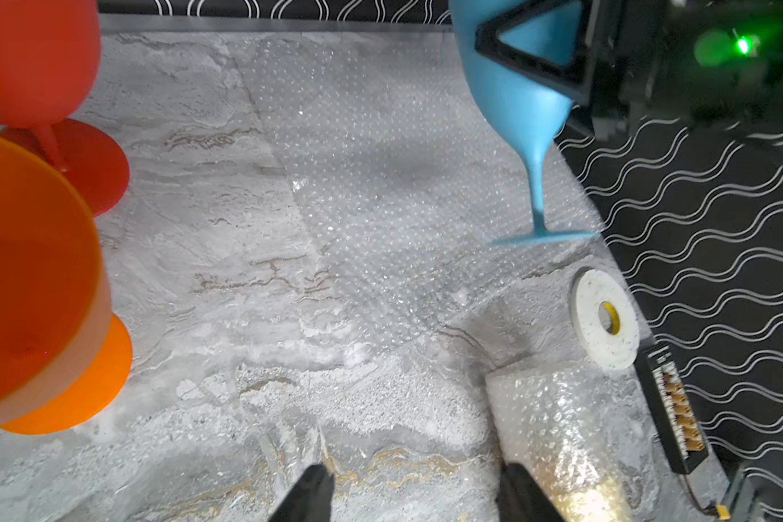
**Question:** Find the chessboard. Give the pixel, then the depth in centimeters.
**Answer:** I can't answer that: there isn't a chessboard in the photo.

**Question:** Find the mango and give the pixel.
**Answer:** I'd need a view that shows the mango, and this one doesn't.

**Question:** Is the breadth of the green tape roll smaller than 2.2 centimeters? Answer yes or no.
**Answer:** This photo doesn't show any green tape roll.

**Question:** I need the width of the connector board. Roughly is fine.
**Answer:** 5 centimeters

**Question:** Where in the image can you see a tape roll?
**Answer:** column 605, row 320

